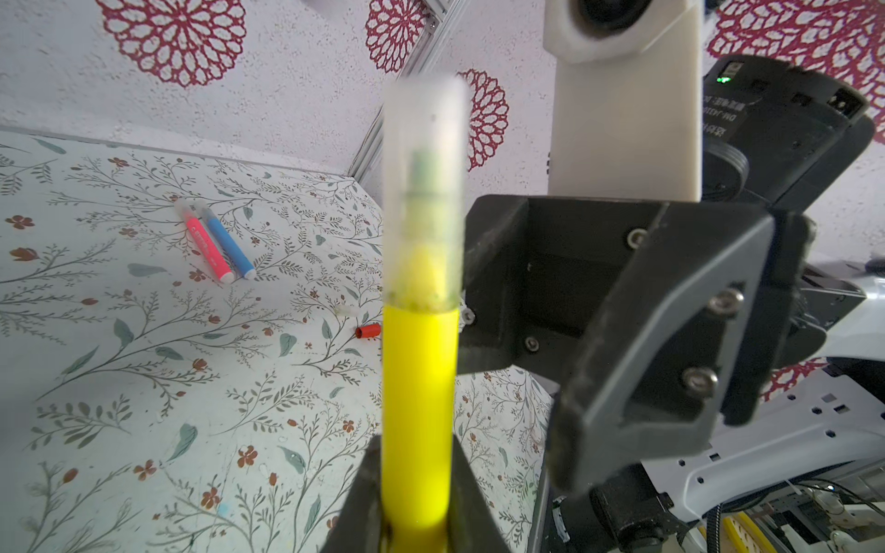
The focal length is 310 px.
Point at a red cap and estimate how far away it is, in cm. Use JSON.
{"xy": [370, 331], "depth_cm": 45.2}
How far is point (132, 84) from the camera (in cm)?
42.4
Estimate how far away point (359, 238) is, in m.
0.635
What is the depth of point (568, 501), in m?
0.422
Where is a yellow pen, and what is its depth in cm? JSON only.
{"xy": [425, 102], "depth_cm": 5.0}
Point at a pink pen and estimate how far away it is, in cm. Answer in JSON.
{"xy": [219, 266], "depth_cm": 37.1}
